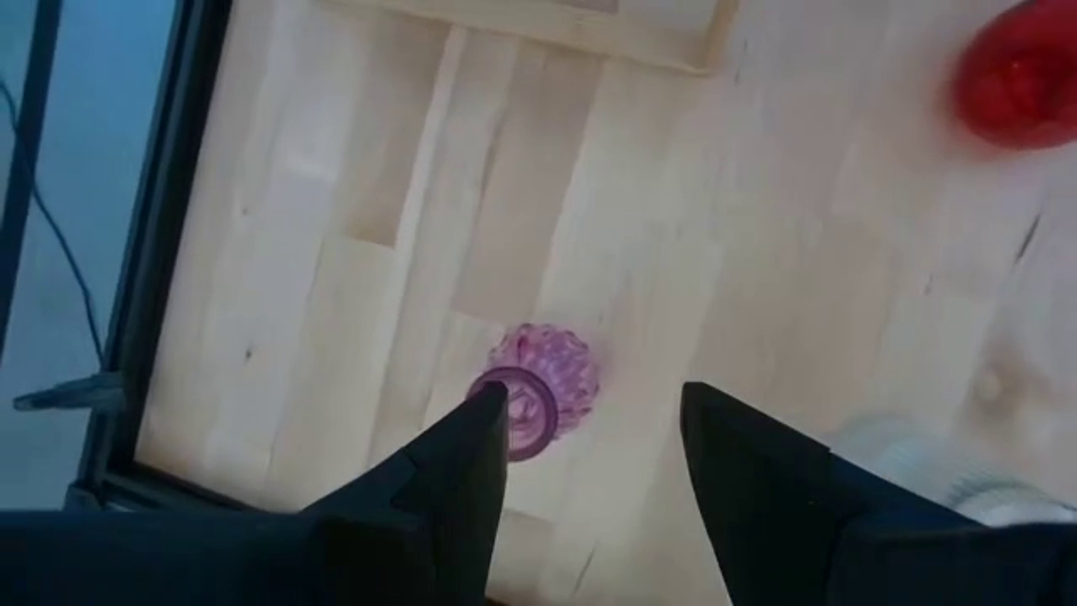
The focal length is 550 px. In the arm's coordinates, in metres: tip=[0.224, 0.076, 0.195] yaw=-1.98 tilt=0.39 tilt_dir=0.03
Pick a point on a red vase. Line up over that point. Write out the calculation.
Red vase: at (1015, 83)
Where the gripper would land: (623, 341)
Gap right in the picture: about 0.181 m
Gap up in the picture: about 0.123 m
Picture right, in the arm's axes = (cos(yaw), sin(yaw)) = (cos(-1.98), sin(-1.98)) = (-0.398, -0.917)
Picture up, in the arm's axes = (-sin(yaw), cos(yaw)) = (0.917, -0.398)
Move = gap right * picture right + gap up * picture up = 0.181 * (-0.398, -0.917) + 0.123 * (0.917, -0.398) = (0.041, -0.215) m
Target = tip + move = (0.224, 0.076) + (0.041, -0.215) = (0.265, -0.139) m
Distance to move = sqrt(0.041^2 + (-0.215)^2) = 0.219 m
Lined up already (within 0.02 m)? 0.219 >= 0.02, so no
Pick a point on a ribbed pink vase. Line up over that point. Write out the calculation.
Ribbed pink vase: at (544, 364)
Where the gripper would land: (623, 341)
Gap right in the picture: about -0.036 m
Gap up in the picture: about -0.008 m
Picture right, in the arm's axes = (cos(yaw), sin(yaw)) = (cos(-1.98), sin(-1.98)) = (-0.398, -0.917)
Picture up, in the arm's axes = (-sin(yaw), cos(yaw)) = (0.917, -0.398)
Move = gap right * picture right + gap up * picture up = -0.036 * (-0.398, -0.917) + (-0.008) * (0.917, -0.398) = (0.007, 0.036) m
Target = tip + move = (0.224, 0.076) + (0.007, 0.036) = (0.231, 0.112) m
Distance to move = sqrt(0.007^2 + 0.036^2) = 0.037 m
Lined up already (within 0.02 m)? 0.037 >= 0.02, so no
